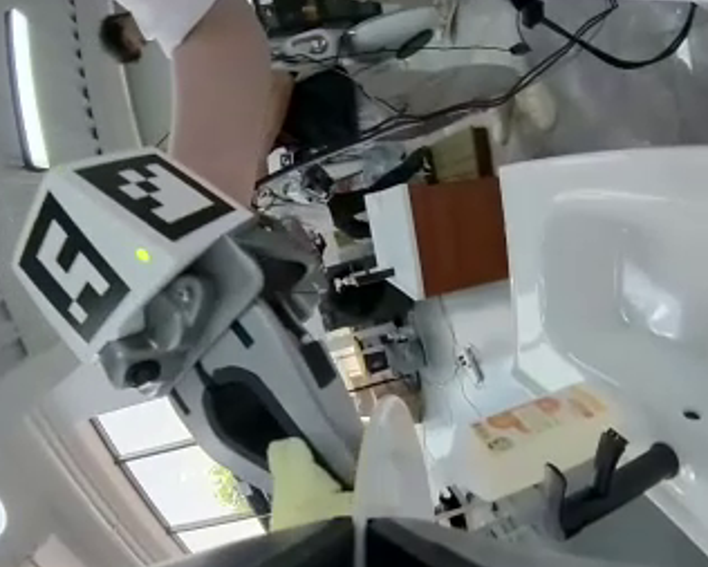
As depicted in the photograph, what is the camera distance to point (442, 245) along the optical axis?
46.59 inches

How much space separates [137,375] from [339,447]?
10.0cm

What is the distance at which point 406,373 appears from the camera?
10.318 ft

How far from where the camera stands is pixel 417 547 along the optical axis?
0.069 m

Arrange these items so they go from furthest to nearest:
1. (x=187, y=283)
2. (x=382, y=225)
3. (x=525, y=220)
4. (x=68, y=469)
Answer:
(x=68, y=469)
(x=382, y=225)
(x=525, y=220)
(x=187, y=283)

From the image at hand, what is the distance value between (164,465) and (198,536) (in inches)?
64.00

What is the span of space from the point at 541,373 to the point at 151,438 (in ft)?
16.649

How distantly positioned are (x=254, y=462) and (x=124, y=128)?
458.7 centimetres

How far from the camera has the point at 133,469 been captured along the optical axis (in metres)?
3.992

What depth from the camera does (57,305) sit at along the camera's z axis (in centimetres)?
12.6

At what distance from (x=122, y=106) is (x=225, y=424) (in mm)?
4687

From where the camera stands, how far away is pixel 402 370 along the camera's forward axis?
312.7 cm

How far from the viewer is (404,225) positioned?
1.188 meters

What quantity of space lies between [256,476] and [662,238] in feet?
1.457

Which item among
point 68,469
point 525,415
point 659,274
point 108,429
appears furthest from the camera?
point 108,429

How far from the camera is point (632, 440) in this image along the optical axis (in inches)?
12.98

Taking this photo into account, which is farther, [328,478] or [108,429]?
[108,429]

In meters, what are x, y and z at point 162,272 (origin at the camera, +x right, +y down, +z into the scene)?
(-0.067, -0.006, 0.112)

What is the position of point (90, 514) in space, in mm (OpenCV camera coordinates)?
(-3704, 2991, 3243)

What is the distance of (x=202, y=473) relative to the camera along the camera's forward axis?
416.2cm

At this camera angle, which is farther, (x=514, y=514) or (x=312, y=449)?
(x=514, y=514)

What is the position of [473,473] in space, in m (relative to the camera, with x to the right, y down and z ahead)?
(0.145, 0.221, 0.345)

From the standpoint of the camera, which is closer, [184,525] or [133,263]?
[133,263]
